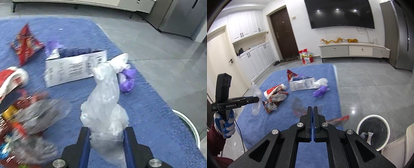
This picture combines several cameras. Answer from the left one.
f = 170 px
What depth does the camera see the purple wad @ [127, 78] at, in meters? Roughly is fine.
0.35
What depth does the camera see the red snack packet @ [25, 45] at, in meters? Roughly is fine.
0.30
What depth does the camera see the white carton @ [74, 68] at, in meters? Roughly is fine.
0.31
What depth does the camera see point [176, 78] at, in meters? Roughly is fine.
1.43
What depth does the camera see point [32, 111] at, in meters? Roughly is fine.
0.21
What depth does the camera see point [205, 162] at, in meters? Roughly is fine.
0.28
